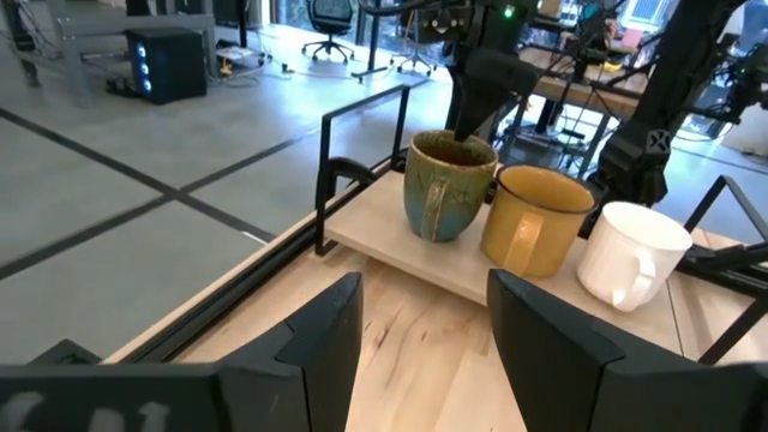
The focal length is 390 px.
How far is the white mug beyond where the jaws currently end, along the gripper axis (centimeters)? Roughly is fine. Tell me briefly. 24 cm forward.
how much further forward from the jaw tips to the handle at (x=433, y=208)
Report lengths in centimeters. Roughly is fine. Tell me briefly. Roughly 31 cm.
Looking at the image, how far left or right of the fingertips is the white mug (centimeters)? Roughly is fine. Answer in a sentence. It's 23 cm to the right.
